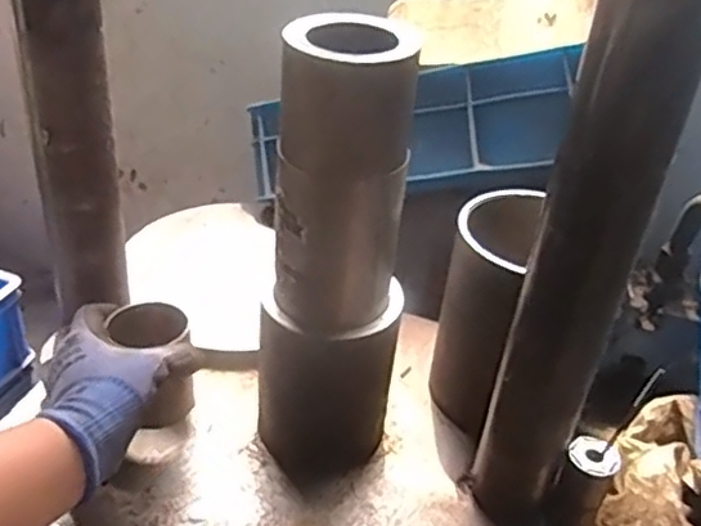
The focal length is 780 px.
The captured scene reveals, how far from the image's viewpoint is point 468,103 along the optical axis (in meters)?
0.806

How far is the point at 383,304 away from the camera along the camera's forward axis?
59.1 cm

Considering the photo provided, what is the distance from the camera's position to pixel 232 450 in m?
0.664

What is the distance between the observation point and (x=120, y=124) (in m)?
1.290

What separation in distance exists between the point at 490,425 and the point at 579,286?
5.83 inches

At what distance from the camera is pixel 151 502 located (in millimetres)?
611

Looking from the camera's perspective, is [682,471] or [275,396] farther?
[682,471]

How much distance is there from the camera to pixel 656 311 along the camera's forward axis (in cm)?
93.6

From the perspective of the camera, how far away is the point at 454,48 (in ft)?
2.744

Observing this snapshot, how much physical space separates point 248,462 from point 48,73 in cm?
35.1

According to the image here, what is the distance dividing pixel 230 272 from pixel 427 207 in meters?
0.244

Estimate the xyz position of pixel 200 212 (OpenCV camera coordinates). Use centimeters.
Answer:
(-18.0, -6.0, 91.9)

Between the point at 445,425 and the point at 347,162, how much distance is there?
309 millimetres

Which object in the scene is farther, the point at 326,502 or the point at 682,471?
the point at 682,471

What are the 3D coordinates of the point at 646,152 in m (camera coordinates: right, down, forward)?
(0.174, -0.065, 0.464)

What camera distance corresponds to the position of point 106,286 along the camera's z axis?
0.665 m

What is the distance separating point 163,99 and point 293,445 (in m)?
0.796

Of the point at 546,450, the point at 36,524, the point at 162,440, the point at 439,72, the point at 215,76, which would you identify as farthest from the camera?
the point at 215,76

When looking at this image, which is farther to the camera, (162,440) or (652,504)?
(652,504)

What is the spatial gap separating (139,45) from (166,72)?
0.190 ft

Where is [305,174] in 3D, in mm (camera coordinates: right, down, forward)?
(-31, -60, 522)

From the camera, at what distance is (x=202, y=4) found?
46.49 inches

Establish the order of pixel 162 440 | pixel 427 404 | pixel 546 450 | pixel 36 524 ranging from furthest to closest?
pixel 427 404 > pixel 162 440 > pixel 546 450 > pixel 36 524
